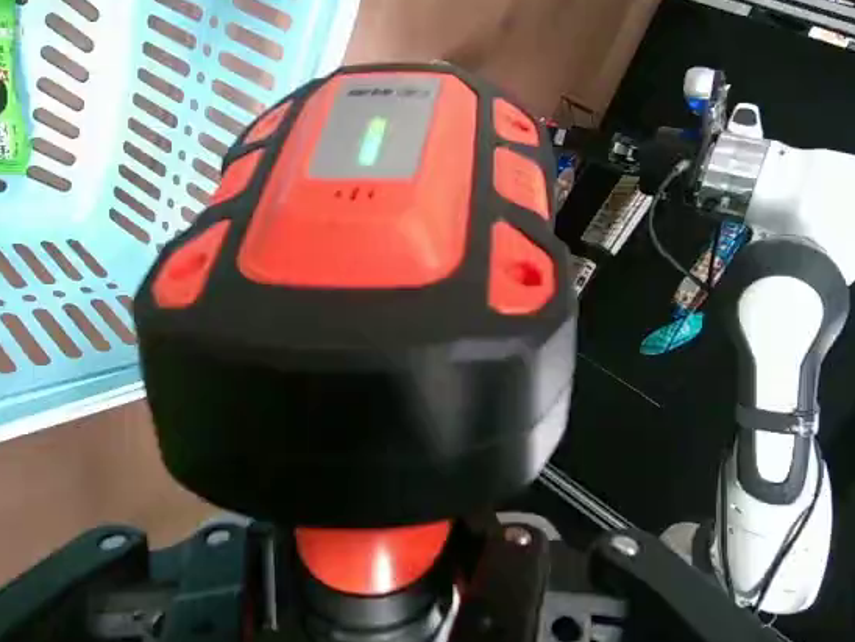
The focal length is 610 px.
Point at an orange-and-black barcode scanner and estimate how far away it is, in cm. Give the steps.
Location: (356, 324)
Endpoints: (138, 329), (566, 270)
Span in the image = sqrt((566 - 138)**2 + (329 - 270)**2) = 432 px
True span ~ 5.7 cm
Distance = focal length * true span / span in the image = 610 * 5.7 / 432 = 8.0 cm
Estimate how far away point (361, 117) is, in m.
0.104
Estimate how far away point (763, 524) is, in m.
0.507
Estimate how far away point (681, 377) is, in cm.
126.1
